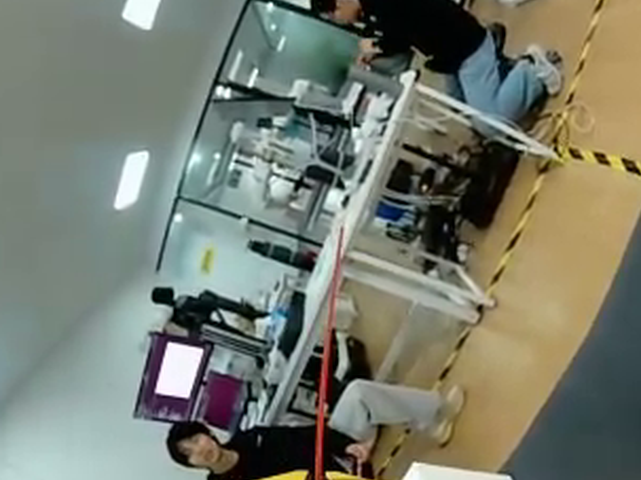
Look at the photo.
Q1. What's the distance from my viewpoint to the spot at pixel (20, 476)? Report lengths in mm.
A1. It's 2219 mm away.

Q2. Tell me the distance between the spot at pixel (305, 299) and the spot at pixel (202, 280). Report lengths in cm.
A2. ~361.7 cm

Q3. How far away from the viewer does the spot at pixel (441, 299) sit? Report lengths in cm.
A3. 191.3 cm or so.

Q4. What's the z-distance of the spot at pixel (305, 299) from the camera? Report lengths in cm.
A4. Around 214.9 cm.

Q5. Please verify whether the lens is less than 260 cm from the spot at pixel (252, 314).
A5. No.

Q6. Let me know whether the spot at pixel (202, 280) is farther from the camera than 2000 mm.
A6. Yes.

